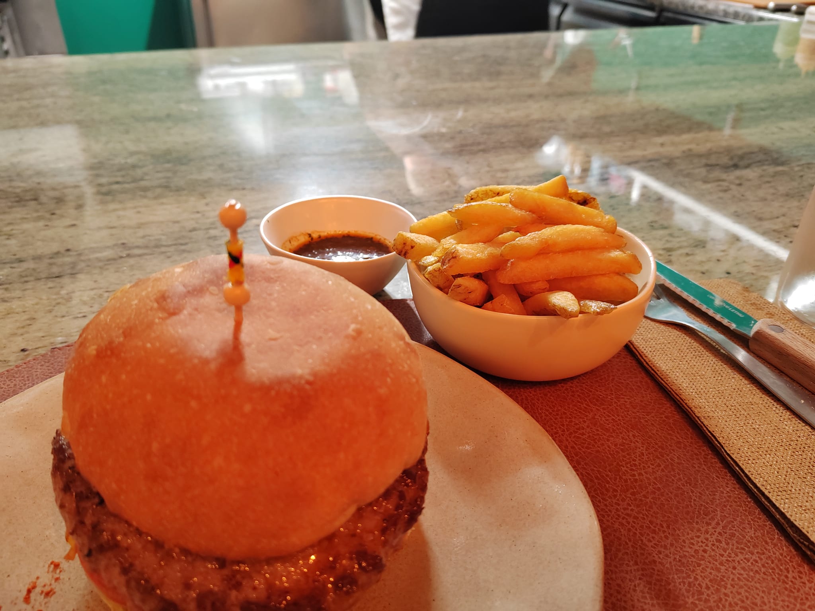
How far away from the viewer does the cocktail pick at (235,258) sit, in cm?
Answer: The camera is 22.4cm from the cocktail pick at (235,258).
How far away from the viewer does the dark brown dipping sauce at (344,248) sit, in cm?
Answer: The camera is 40.9cm from the dark brown dipping sauce at (344,248).
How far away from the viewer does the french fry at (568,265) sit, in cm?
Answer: The camera is 30.3cm from the french fry at (568,265).
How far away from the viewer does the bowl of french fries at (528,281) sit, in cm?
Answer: The camera is 30.3cm from the bowl of french fries at (528,281).
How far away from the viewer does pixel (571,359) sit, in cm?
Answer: The camera is 31.6cm from pixel (571,359).
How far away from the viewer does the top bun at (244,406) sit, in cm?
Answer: The camera is 22.3cm from the top bun at (244,406).
